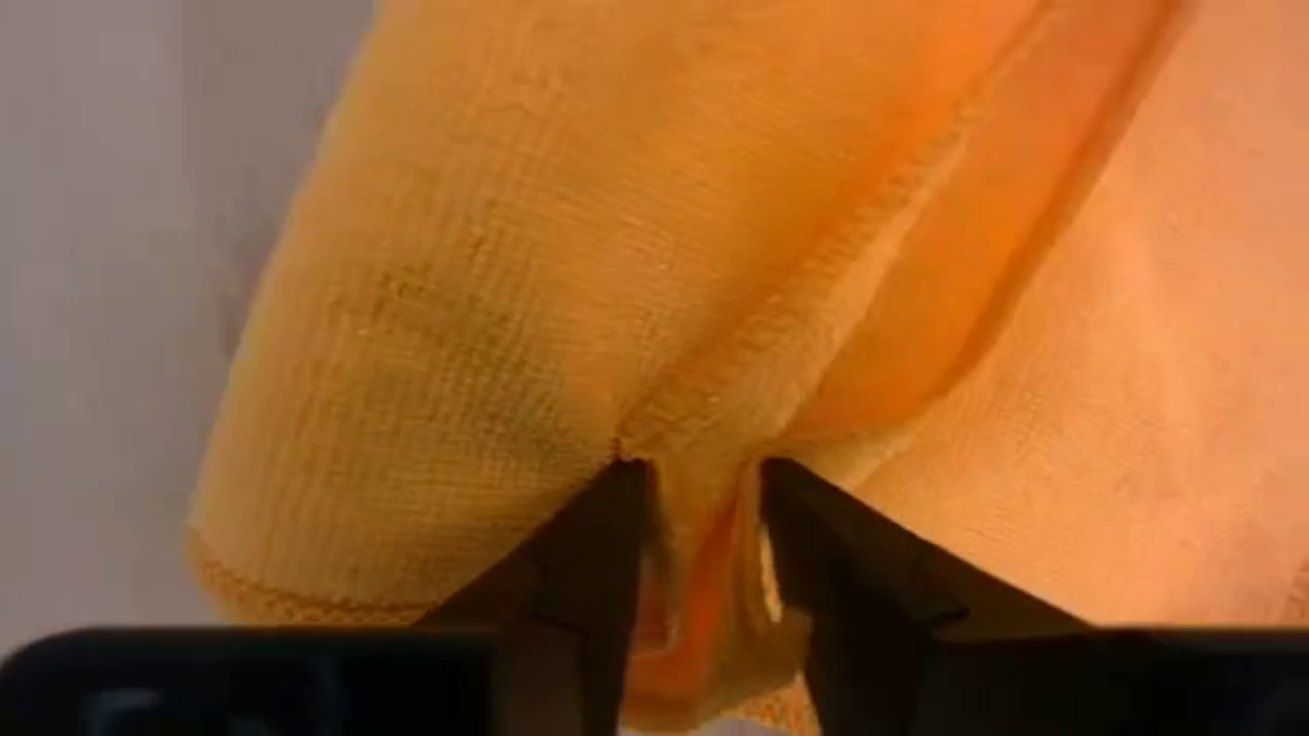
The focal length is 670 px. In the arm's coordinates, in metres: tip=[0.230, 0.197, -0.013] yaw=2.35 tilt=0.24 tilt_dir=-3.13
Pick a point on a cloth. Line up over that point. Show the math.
Cloth: pixel (696, 481)
Spot straight below the gripper: (710, 478)
Gap right in the image ≈ -0.003 m
Gap up in the image ≈ 0.000 m
Image right, in the arm's axes = (cos(yaw), sin(yaw)) = (cos(2.35), sin(2.35)) = (-0.703, 0.711)
Image up, in the arm's axes = (-sin(yaw), cos(yaw)) = (-0.711, -0.703)
Move = gap right · image right + gap up · image up = -0.003 · (-0.703, 0.711) + 0.000 · (-0.711, -0.703) = (0.002, -0.002) m
Target = tip + move = (0.230, 0.197) + (0.002, -0.002) = (0.232, 0.195) m
Distance to move = √(0.002² + (-0.002)²) = 0.003 m
Already lined up (within 0.02 m)? 0.003 < 0.02, so yes
